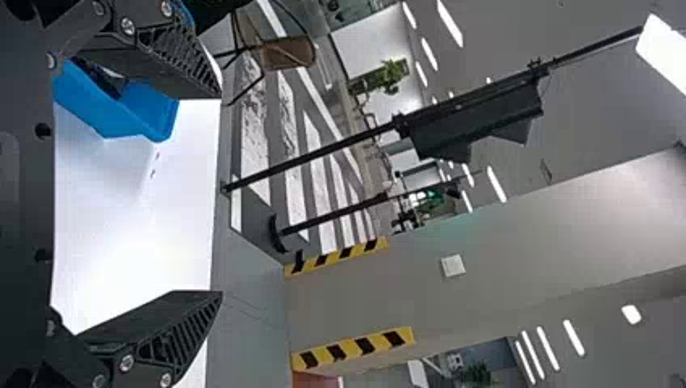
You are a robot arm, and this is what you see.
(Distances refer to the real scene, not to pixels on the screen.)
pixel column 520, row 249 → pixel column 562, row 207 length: 0.38 m
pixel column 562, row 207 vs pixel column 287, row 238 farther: Pixel column 287, row 238
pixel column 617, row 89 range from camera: 2.53 m
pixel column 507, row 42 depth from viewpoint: 4.26 m
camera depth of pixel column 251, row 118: 2.99 m
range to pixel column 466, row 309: 2.05 m
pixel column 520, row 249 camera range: 2.12 m
